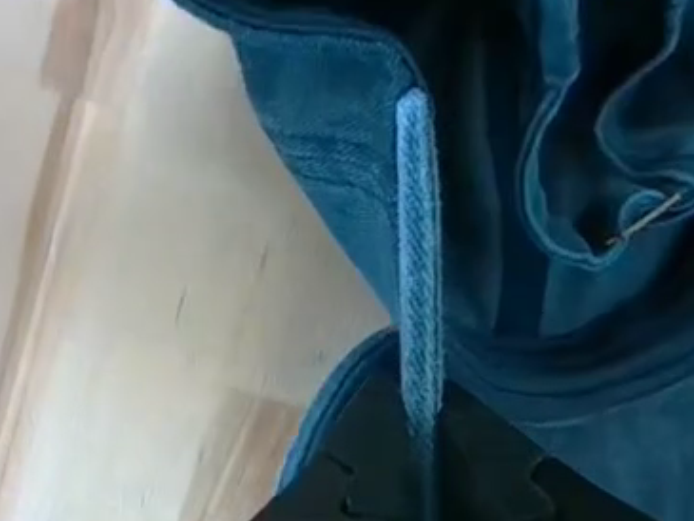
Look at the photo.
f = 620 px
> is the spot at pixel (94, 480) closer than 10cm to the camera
no
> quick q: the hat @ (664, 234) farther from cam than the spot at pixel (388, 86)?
yes
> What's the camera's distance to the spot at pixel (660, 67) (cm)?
15.7cm
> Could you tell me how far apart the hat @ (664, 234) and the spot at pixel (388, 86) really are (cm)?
9.8cm
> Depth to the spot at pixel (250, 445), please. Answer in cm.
17.2cm
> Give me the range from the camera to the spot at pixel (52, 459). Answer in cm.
16.6cm
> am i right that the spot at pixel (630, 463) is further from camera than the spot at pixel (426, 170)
yes
